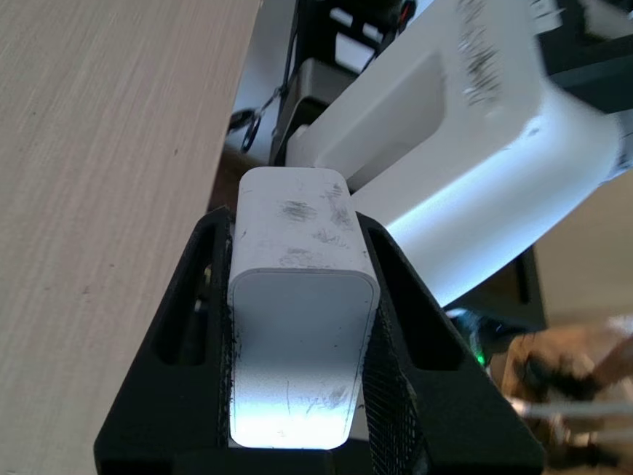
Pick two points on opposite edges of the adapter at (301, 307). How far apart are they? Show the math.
Actual size ≈ 3.0 cm
Edges: (230, 306), (376, 310)
Size in pixels = √((376 − 230)² + (310 − 306)²) = 146 px
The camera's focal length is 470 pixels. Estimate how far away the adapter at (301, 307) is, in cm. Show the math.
Depth = focal length × actual size / size in pixels = 470 × 3.0 / 146 = 9.7 cm
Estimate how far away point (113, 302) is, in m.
0.315
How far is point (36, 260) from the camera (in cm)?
29.9
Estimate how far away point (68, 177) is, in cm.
32.9
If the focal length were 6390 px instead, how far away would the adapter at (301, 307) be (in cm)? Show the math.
Depth = focal length × actual size / size in pixels = 6390 × 3.0 / 146 = 131.3 cm
